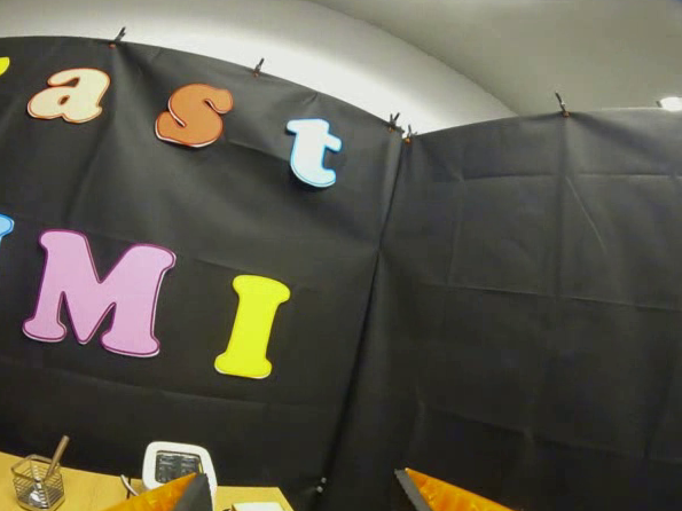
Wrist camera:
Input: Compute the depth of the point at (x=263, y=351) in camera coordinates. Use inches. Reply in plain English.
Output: The range from the camera to the point at (x=263, y=351) is 37.4 inches.
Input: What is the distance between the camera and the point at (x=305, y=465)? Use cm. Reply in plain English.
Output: The range from the camera to the point at (x=305, y=465) is 94.9 centimetres.
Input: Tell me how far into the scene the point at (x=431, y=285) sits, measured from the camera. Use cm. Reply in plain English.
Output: The distance from the camera to the point at (x=431, y=285) is 103.2 centimetres.
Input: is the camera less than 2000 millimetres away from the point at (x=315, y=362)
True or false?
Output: True
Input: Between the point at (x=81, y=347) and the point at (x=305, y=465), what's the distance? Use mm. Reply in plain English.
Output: The vector from the point at (x=81, y=347) to the point at (x=305, y=465) has a length of 763 millimetres.
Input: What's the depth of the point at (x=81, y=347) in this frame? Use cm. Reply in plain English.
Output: The point at (x=81, y=347) is at a depth of 70.7 centimetres.
